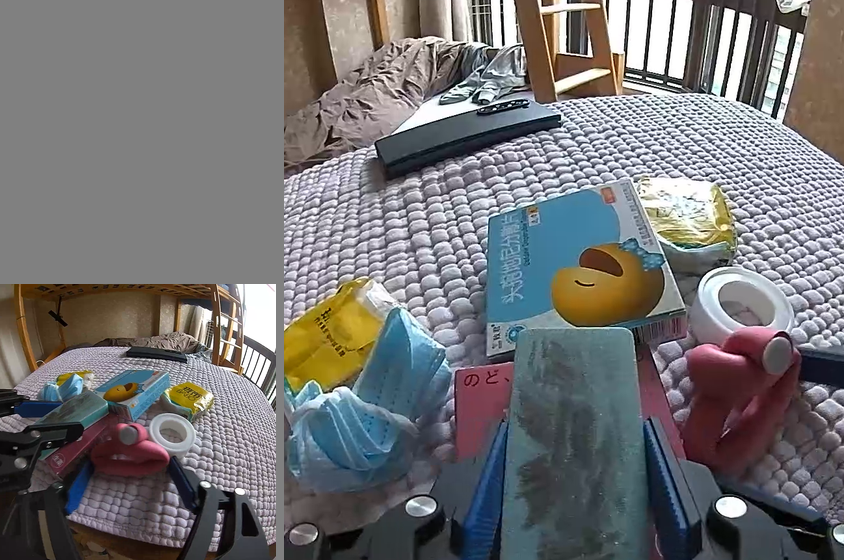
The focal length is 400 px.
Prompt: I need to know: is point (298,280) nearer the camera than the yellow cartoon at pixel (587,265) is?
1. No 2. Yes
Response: 1

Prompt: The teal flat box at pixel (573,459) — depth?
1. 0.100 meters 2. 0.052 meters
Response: 1

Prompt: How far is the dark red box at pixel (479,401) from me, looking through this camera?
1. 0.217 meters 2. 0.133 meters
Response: 2

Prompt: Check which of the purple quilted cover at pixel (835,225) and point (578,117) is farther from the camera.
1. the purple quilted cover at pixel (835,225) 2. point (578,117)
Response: 2

